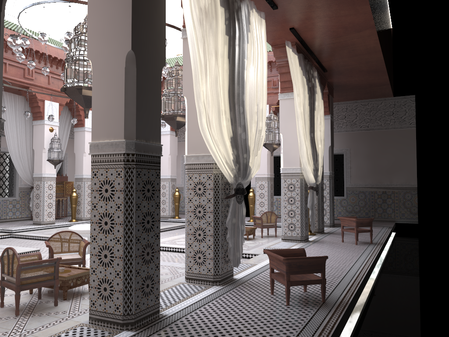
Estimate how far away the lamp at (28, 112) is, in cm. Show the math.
Opposite edges: (27, 89), (24, 116)
Actual size ≈ 32.7 cm
Size in pixels = sqrt((27 - 24)^2 + (116 - 89)^2) = 27 px
Focal length ≈ 390 px
Depth = focal length * actual size / size in pixels = 390 * 32.7 / 27 = 472.3 cm
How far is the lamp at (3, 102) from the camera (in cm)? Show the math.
Opposite edges: (3, 86), (2, 114)
Actual size ≈ 32.1 cm
Size in pixels = sqrt((3 - 2)^2 + (114 - 86)^2) = 28 px
Depth = focal length * actual size / size in pixels = 390 * 32.1 / 28 = 447.1 cm
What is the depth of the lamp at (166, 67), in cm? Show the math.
Opposite edges: (166, 61), (162, 77)
Actual size ≈ 18.4 cm
Size in pixels = sqrt((166 - 162)^2 + (77 - 61)^2) = 16 px
Depth = focal length * actual size / size in pixels = 390 * 18.4 / 16 = 448.5 cm
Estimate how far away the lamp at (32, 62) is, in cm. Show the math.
Opposite edges: (31, 36), (31, 69)
Actual size ≈ 34.0 cm
Size in pixels = 69 - 36 = 33 px
Depth = focal length * actual size / size in pixels = 390 * 34.0 / 33 = 401.8 cm
